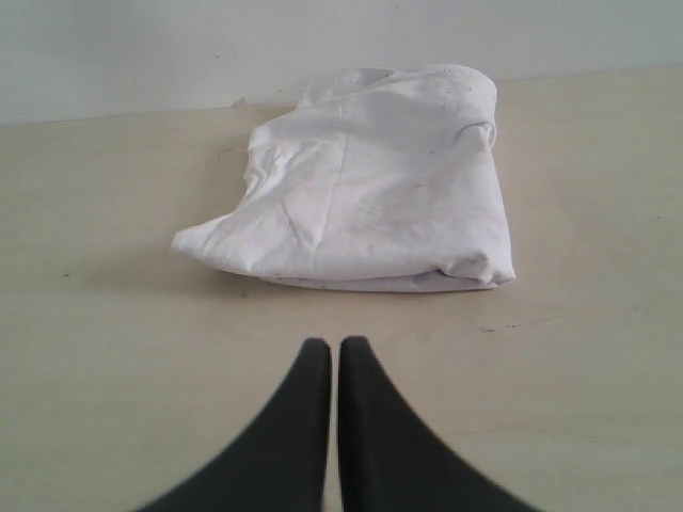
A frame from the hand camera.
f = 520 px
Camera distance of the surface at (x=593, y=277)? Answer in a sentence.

As far as I can tell, the surface at (x=593, y=277) is 14.4 in from the camera.

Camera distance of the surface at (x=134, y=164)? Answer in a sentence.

As far as I can tell, the surface at (x=134, y=164) is 23.4 in from the camera.

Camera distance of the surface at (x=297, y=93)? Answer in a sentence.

As far as I can tell, the surface at (x=297, y=93) is 26.6 in from the camera.

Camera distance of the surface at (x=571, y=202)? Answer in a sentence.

As far as I can tell, the surface at (x=571, y=202) is 17.1 in from the camera.

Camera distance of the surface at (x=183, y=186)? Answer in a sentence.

As far as I can tell, the surface at (x=183, y=186) is 21.2 in from the camera.

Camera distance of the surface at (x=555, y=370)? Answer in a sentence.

As far as I can tell, the surface at (x=555, y=370) is 12.2 in from the camera.

